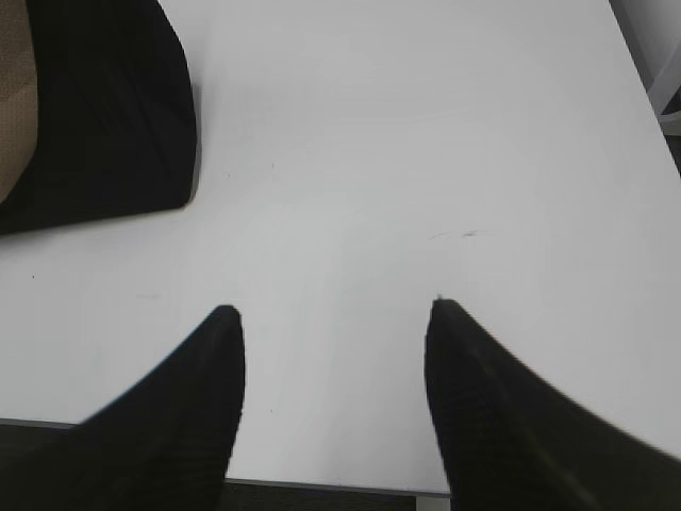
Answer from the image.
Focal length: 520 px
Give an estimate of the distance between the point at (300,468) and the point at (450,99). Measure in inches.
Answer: Somewhere around 13.6 inches.
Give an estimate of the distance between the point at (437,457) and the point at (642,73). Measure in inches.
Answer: Somewhere around 19.6 inches.
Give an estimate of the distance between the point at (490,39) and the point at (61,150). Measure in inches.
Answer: Somewhere around 16.3 inches.
